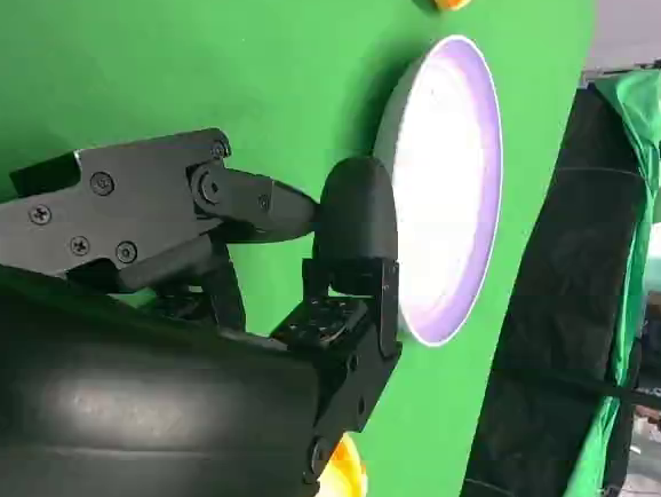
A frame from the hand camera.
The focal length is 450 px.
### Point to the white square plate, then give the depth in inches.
can't see any white square plate

